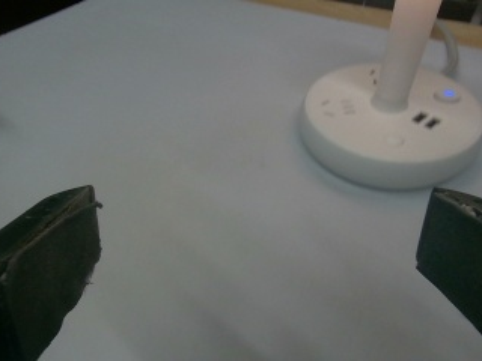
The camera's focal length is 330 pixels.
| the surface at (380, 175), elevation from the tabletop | 0.7 in |
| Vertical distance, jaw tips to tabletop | 3.4 in |
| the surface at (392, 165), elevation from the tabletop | 1.0 in |
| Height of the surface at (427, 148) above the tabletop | 1.2 in |
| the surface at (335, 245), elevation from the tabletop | 0.0 in |
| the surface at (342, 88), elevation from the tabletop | 1.2 in |
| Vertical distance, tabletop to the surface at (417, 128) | 1.2 in |
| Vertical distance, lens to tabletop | 6.8 in |
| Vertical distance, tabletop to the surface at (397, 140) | 1.2 in |
